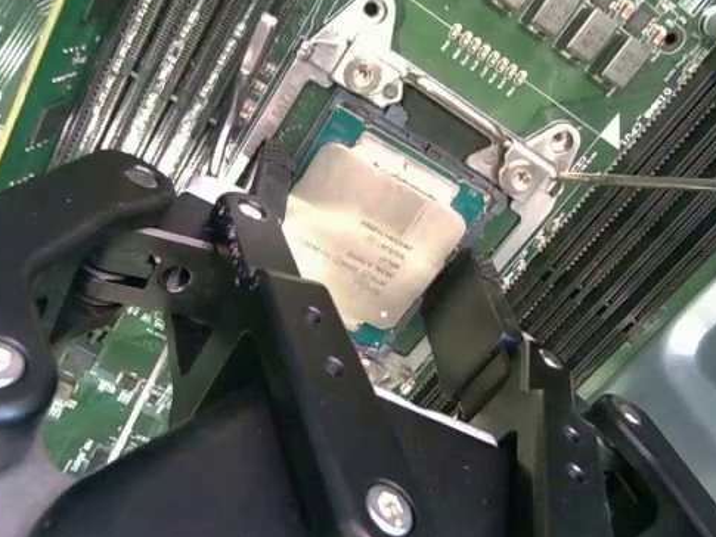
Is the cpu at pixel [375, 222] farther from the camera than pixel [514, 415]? yep
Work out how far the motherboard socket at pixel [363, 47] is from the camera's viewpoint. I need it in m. Around 0.132 m.
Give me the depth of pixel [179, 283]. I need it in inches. The depth is 4.2 in.
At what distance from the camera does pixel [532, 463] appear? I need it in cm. 8.7 cm.
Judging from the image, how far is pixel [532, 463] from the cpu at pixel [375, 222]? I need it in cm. 7.4 cm
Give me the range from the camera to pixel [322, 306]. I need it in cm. Its depth is about 9.1 cm.
